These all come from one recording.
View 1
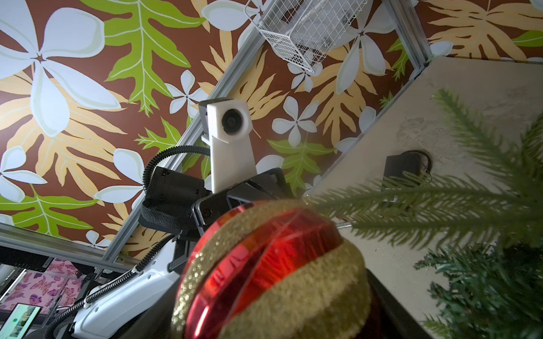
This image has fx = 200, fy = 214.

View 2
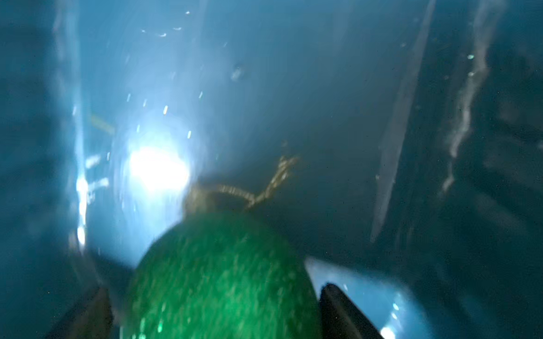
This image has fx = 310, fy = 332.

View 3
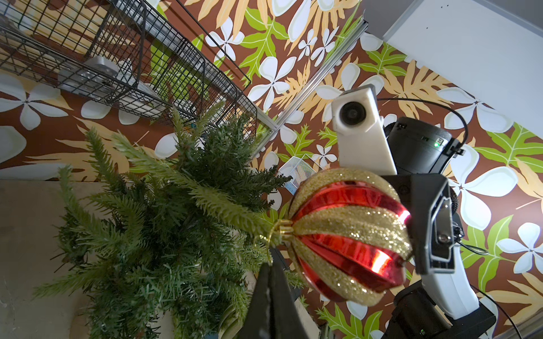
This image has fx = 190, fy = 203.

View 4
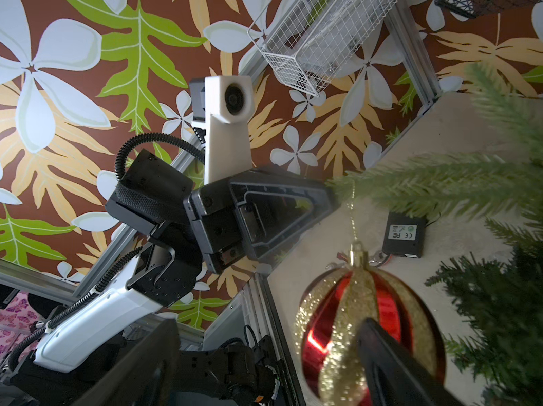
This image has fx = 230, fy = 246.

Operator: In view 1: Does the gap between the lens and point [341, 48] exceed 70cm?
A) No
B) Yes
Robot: A) No
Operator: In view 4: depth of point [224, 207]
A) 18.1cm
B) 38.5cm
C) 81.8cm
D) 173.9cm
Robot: A) 18.1cm
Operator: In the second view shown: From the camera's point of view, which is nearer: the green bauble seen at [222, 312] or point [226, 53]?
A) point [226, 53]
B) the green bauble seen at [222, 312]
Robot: B) the green bauble seen at [222, 312]
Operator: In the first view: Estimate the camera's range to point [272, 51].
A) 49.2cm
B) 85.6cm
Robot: A) 49.2cm
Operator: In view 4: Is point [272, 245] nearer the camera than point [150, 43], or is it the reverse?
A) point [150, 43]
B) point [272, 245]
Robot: B) point [272, 245]
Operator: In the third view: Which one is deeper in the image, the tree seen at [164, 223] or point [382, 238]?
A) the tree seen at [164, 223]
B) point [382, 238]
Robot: A) the tree seen at [164, 223]
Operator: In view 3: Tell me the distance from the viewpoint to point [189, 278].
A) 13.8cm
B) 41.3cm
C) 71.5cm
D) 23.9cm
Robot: D) 23.9cm
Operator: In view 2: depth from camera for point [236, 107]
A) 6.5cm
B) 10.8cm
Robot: B) 10.8cm
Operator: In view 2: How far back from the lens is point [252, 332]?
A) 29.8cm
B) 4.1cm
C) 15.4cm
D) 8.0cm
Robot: D) 8.0cm
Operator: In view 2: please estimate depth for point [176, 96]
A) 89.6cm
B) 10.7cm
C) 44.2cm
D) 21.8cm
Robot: B) 10.7cm
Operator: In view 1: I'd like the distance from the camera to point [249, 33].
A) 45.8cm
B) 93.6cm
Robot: A) 45.8cm
